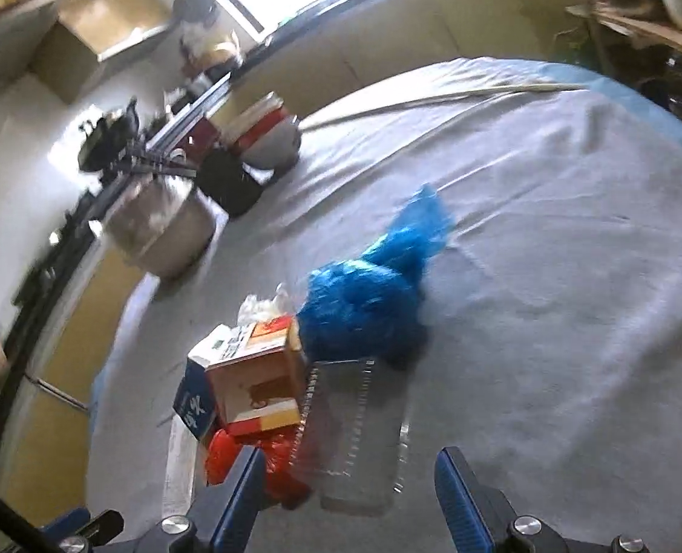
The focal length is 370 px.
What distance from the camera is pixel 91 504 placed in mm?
336

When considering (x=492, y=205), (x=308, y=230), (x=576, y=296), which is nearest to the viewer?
(x=576, y=296)

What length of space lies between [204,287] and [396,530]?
40.3cm

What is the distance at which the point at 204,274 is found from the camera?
20.06 inches

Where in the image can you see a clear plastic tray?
(352, 437)

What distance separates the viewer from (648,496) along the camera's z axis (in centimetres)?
10.1

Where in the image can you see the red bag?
(273, 461)

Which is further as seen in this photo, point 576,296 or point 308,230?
point 308,230

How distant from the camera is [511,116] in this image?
0.350 m

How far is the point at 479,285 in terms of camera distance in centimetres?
23.6

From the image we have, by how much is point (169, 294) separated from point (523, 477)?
0.548 m

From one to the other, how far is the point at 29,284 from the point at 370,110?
0.772m

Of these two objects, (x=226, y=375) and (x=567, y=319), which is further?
(x=226, y=375)

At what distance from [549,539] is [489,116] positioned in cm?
41.3

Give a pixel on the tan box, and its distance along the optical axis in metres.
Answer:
(261, 382), 0.208 metres

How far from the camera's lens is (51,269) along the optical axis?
0.674m

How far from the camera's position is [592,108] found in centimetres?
27.4

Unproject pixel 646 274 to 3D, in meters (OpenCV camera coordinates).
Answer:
(0.181, -0.013, 0.169)

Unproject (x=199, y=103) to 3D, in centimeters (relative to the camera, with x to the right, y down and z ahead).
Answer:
(-50.2, -65.6, 118.7)

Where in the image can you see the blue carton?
(195, 401)

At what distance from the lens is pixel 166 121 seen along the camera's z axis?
1.432 meters

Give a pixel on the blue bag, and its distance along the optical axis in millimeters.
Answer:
(370, 298), 205 millimeters
